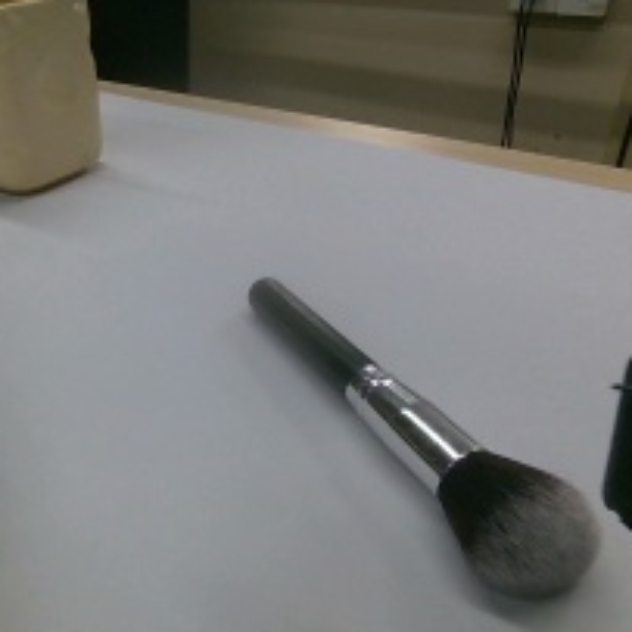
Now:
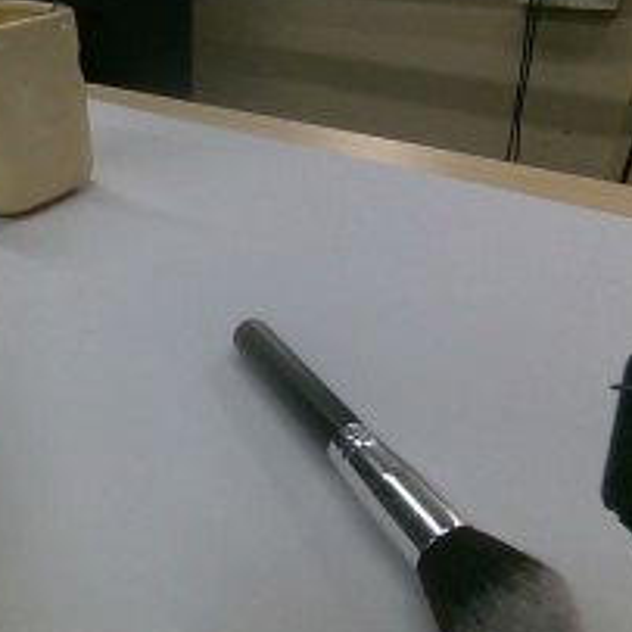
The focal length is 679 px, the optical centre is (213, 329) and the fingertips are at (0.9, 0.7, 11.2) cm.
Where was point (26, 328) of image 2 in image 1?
[42, 294]
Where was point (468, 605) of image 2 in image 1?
[490, 515]
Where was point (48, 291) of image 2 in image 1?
[62, 260]
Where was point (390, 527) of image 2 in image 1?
[409, 457]
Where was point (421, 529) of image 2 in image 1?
[439, 456]
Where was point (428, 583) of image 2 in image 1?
[448, 505]
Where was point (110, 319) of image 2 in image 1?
[125, 284]
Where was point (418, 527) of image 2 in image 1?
[437, 454]
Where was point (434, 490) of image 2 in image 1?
[449, 420]
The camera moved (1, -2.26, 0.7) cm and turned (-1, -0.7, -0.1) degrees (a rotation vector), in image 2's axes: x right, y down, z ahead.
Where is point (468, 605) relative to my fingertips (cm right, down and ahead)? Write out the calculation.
Same point in image 1: (490, 515)
Lens distortion: small
With the camera's turn undone = (490, 515) rotated by (1, 0.7, 0.1) degrees = (498, 504)
Disparity in y = 504 - 605 = -101 px
Pixels from centre = 504 - 329 = 175 px
Depth = (focal length × move down - pixels from centre × move ahead) / disparity = (679 × (-2.26) - 175 × 0.7) / (-101) = (-1534.54 - 122.5) / (-101) = -1657.04 / (-101) = 16.4 cm
Right of the camera = (x - centre x) × depth / focal length = (468 - 213) × 16.4 / 679 = 6.2 cm
Down from the camera = (y - centre y) × depth / focal length = (605 - 329) × 16.4 / 679 = 6.7 cm
From the fingertips = (right, down, depth) - fingertips = (6.2, 6.7, 16.4) - (0.9, 0.7, 11.2) = (5.3, 6.0, 5.2) cm
If I closed now, would that point be between the fingertips? no
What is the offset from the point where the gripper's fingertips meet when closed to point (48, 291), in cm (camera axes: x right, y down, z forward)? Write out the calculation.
Same point in image 1: (62, 260)
Lens distortion: small
With the camera's turn undone = (62, 260) rotated by (1, 0.7, 0.1) degrees = (71, 248)
Disparity in y = 248 - 291 = -43 px
Pixels from centre = 248 - 329 = -81 px
Depth = (focal length × move down - pixels from centre × move ahead) / disparity = (679 × (-2.26) - (-81) × 0.7) / (-43) = (-1534.54 - (-56.7)) / (-43) = -1477.84 / (-43) = 34.4 cm
Right of the camera = (x - centre x) × depth / focal length = (48 - 213) × 34.4 / 679 = -8.4 cm
Down from the camera = (y - centre y) × depth / focal length = (291 - 329) × 34.4 / 679 = -1.9 cm
From the fingertips = (right, down, depth) - fingertips = (-8.4, -1.9, 34.4) - (0.9, 0.7, 11.2) = (-9.3, -2.6, 23.2) cm
If I closed now, would that point be between the fingertips? no
